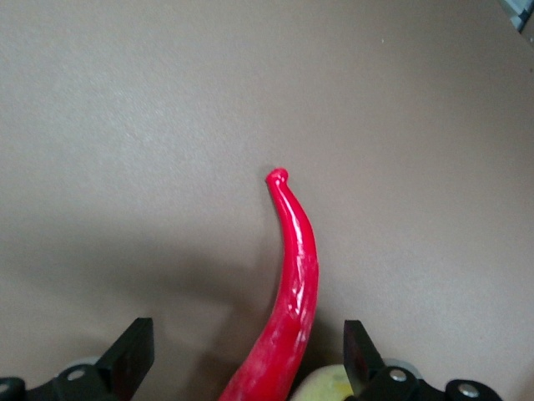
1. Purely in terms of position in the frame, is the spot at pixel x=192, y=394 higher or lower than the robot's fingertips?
Lower.
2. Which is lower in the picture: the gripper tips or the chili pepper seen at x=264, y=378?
The chili pepper seen at x=264, y=378.
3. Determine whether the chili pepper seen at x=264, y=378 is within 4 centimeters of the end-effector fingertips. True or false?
True.
